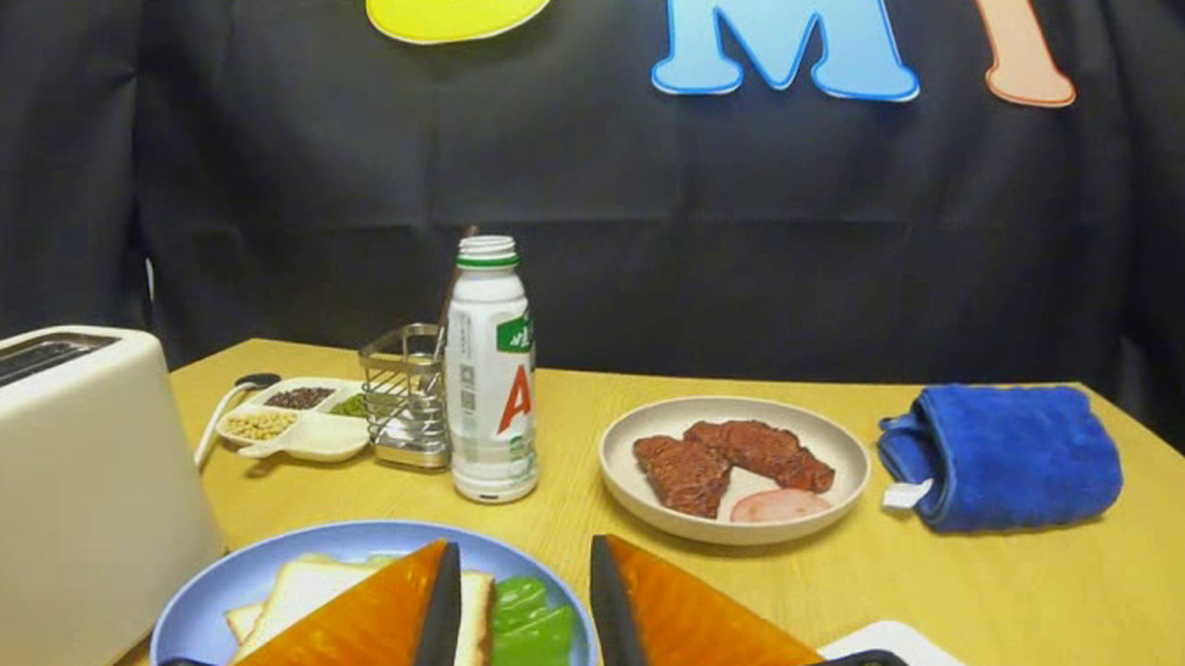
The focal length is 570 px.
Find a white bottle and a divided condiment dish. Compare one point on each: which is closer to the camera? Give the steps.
White bottle: at (491, 375), depth ~ 37.7 cm
Divided condiment dish: at (290, 416), depth ~ 50.4 cm
Depths: 37.7 < 50.4
Answer: white bottle
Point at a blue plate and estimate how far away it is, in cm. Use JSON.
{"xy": [184, 621], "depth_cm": 20.6}
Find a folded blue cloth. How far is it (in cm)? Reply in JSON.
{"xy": [1008, 454], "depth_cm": 28.4}
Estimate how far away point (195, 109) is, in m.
0.732
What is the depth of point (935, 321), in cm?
61.2
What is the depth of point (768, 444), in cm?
43.3
